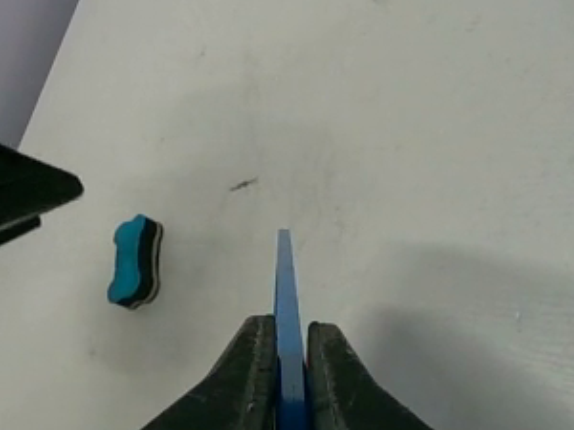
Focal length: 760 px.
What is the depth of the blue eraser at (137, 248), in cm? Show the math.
True size: about 7.5 cm
Endpoints: (131, 308), (141, 215)
Apparent size = sqrt((141 - 131)^2 + (308 - 215)^2) = 94 px
Depth = focal length * true size / apparent size = 760 * 7.5 / 94 = 60.6 cm
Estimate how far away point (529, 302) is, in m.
0.382
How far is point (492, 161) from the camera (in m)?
0.430
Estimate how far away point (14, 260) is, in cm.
76.1
